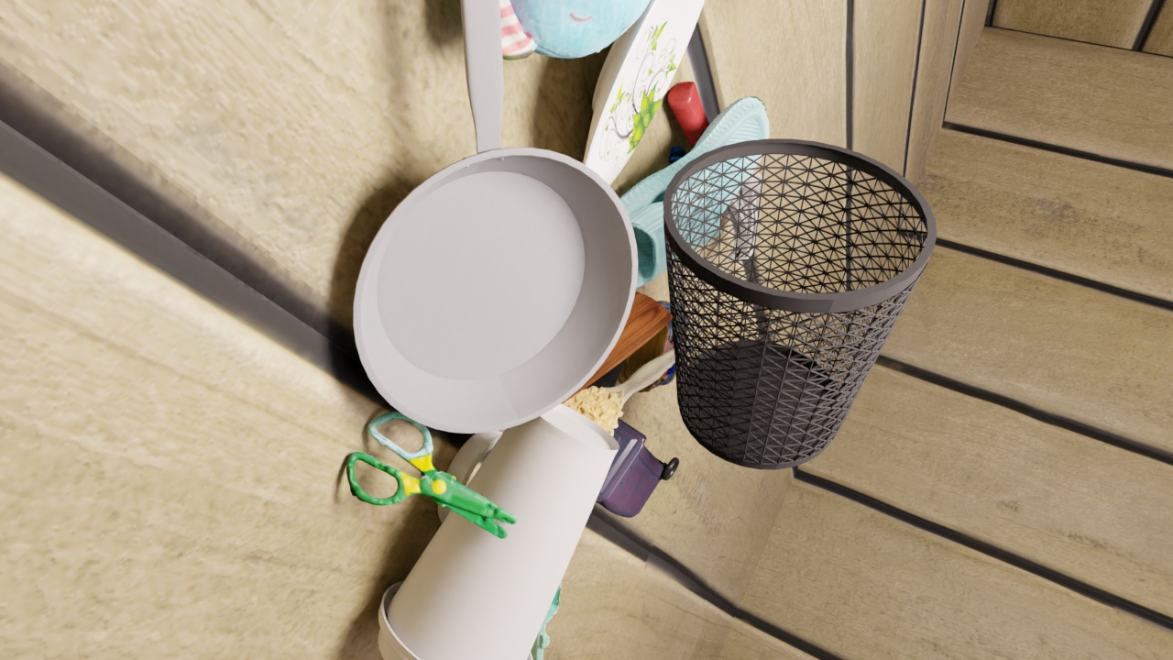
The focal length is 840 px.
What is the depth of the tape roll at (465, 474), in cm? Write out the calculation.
Opposite edges: (497, 431), (439, 519)
Real size parallel to the image plane ≈ 9.2 cm
Size in the image = √((497 - 439)² + (519 - 431)²) = 105 px
Distance = focal length · real size / size in the image = 840 · 9.2 / 105 = 73.6 cm
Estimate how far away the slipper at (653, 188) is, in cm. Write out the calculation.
Opposite edges: (766, 115), (636, 284)
Real size parallel to the image plane ≈ 21.2 cm
Size in the image = √((766 - 636)² + (284 - 115)²) = 213 px
Distance = focal length · real size / size in the image = 840 · 21.2 / 213 = 83.6 cm
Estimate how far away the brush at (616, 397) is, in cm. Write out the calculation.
Opposite edges: (672, 348), (602, 428)
Real size parallel to the image plane ≈ 10.8 cm
Size in the image = √((672 - 602)² + (428 - 348)²) = 106 px
Distance = focal length · real size / size in the image = 840 · 10.8 / 106 = 85.6 cm
